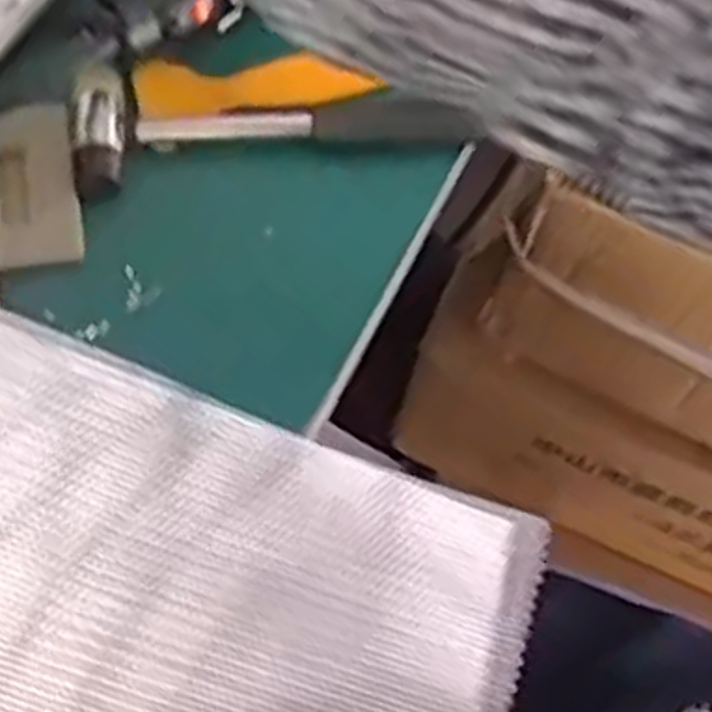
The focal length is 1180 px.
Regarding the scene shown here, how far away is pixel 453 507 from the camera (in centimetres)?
51.9

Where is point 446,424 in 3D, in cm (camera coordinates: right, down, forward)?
(7.0, 5.5, 94.7)

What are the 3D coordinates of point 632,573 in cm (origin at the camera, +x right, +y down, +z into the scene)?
(22.6, 18.1, 99.3)

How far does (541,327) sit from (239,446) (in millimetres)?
332

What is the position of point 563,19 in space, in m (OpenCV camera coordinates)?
(0.062, -0.101, 0.382)

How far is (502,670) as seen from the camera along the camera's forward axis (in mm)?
502

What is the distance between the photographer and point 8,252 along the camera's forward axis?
1.790ft

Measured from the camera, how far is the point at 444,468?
3.330ft

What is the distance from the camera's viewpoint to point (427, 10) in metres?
0.394

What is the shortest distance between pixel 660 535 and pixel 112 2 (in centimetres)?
60.4

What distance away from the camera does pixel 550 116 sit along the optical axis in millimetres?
404

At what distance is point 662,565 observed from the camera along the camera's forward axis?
0.979 metres

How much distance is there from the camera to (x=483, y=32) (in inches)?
15.34

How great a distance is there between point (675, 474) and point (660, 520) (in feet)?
0.221

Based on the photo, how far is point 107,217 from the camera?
22.06 inches

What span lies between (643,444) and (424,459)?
227 millimetres
